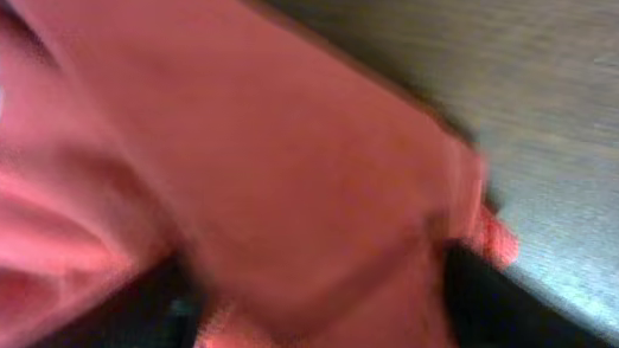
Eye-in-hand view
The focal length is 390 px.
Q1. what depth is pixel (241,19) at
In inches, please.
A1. 4.5

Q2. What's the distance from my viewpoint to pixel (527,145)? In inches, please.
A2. 5.1

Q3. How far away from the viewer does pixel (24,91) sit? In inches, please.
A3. 4.1

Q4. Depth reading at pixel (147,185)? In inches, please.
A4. 4.2

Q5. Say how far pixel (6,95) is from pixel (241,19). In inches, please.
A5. 2.6

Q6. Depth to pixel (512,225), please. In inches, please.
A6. 5.4

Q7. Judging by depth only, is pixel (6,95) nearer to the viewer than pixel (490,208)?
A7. Yes

